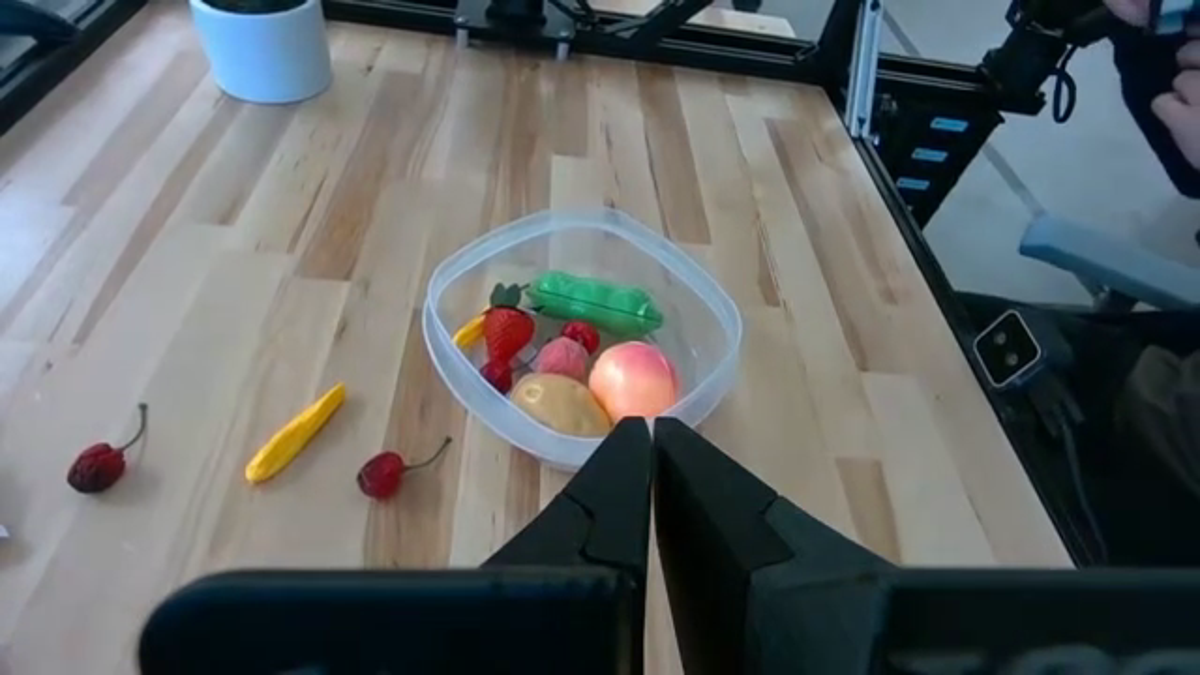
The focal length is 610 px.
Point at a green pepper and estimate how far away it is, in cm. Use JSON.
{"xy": [569, 297], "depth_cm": 38.8}
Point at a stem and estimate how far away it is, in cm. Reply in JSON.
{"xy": [143, 409], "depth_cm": 32.8}
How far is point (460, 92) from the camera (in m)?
0.575
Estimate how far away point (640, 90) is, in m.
0.631
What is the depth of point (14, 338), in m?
0.342
